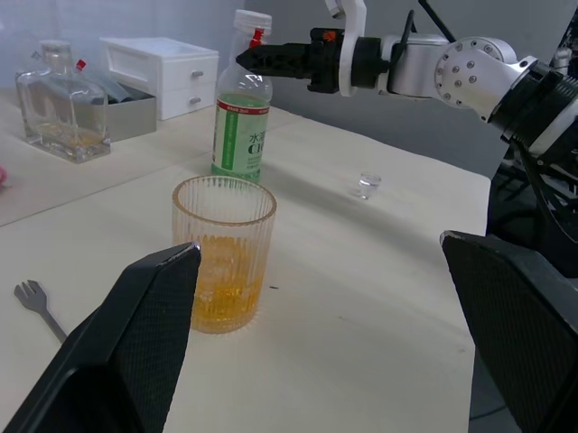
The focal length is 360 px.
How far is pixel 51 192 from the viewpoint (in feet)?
1.208

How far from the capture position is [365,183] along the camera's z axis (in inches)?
19.43

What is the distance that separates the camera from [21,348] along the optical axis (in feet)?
0.711

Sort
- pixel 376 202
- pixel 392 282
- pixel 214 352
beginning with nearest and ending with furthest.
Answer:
1. pixel 214 352
2. pixel 392 282
3. pixel 376 202

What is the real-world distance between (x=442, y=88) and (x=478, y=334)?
29.9 cm

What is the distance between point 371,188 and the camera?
0.509 metres

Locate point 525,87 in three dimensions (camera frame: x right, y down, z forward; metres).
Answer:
(0.193, -0.103, 0.288)

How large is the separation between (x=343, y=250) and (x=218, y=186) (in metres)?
0.167

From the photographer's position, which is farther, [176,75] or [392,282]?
[176,75]

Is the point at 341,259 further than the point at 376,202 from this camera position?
No

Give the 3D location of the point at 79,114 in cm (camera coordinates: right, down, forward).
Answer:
(-24.4, -11.5, 41.1)

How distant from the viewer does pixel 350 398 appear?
228 millimetres

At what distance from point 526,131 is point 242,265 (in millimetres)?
262

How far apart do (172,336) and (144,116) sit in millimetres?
519

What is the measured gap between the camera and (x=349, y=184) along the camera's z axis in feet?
1.705

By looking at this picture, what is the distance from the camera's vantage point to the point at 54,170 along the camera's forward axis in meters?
0.409

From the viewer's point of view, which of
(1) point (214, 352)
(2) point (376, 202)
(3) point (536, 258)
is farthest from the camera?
(2) point (376, 202)

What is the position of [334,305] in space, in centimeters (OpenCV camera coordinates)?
(3.9, 7.8, 30.1)

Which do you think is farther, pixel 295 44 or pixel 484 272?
pixel 295 44

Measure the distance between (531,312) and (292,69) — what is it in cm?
34.4

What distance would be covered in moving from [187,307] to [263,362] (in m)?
0.172

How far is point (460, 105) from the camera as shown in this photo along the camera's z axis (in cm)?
32.4

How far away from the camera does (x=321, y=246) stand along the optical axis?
371 millimetres
